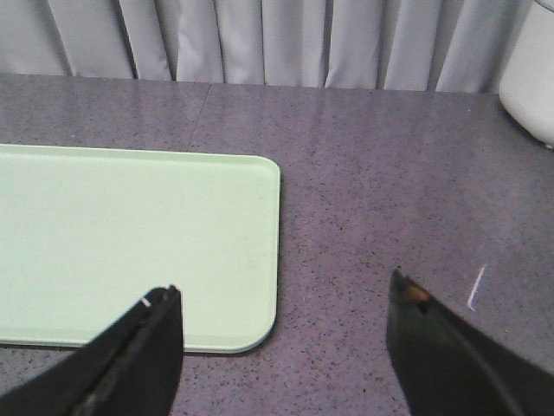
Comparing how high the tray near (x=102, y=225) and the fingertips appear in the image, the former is higher.
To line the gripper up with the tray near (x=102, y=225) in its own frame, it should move 17.5 cm left and 10.3 cm down.
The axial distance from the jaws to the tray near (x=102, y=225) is 28.8 cm.
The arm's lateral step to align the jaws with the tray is 17.5 cm left.
